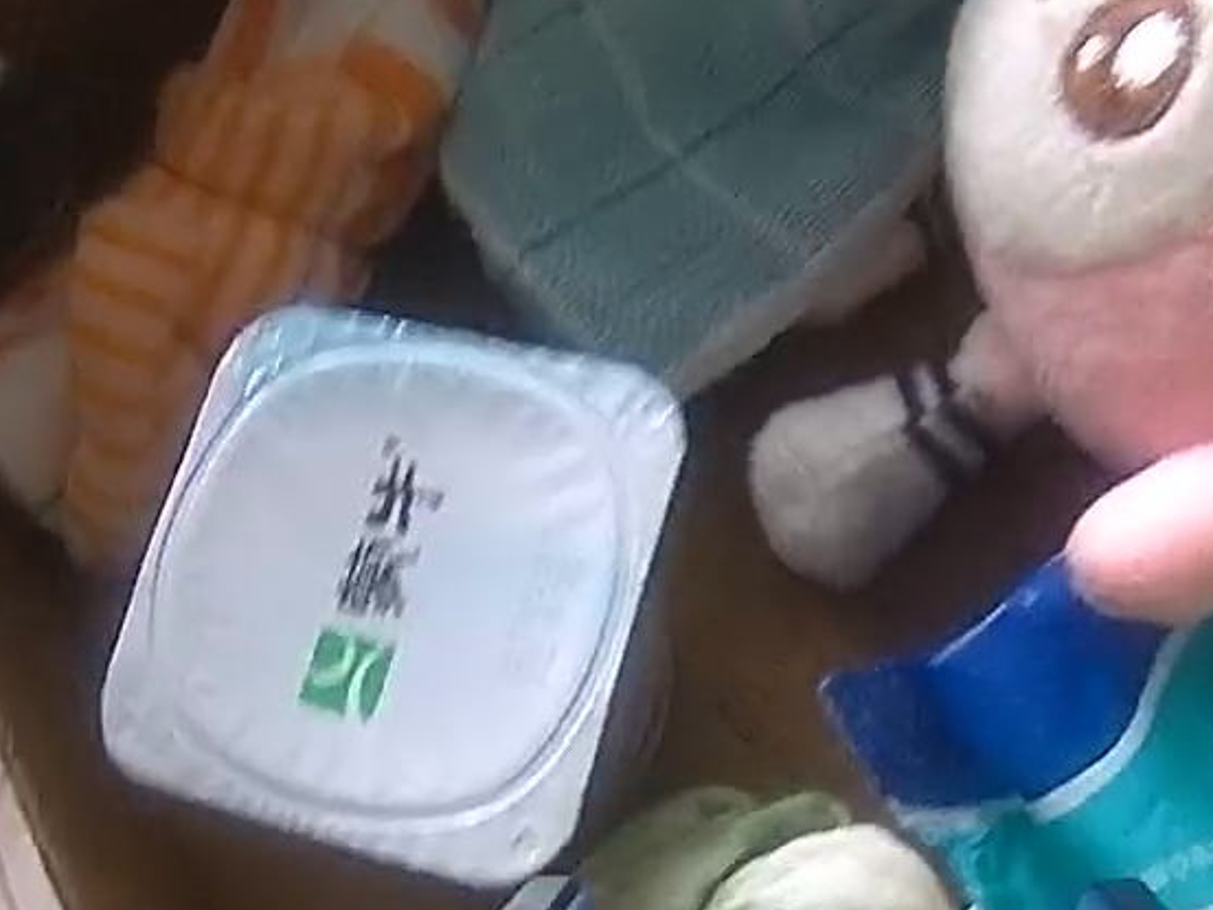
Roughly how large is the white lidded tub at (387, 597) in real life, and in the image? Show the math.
Physical size ≈ 6.7 cm
Edge pixels: (321, 848), (478, 336)
Apparent size = √((478 − 321)² + (848 − 336)²) = 536 px
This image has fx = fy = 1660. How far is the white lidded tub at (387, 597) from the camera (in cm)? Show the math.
Depth = focal length × physical size / apparent size = 1660 × 6.7 / 536 = 20.8 cm
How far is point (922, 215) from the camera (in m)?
0.260
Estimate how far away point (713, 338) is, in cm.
24.1
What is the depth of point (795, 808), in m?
0.203
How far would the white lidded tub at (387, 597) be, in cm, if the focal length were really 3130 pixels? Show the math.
Depth = focal length × physical size / apparent size = 3130 × 6.7 / 536 = 39.1 cm
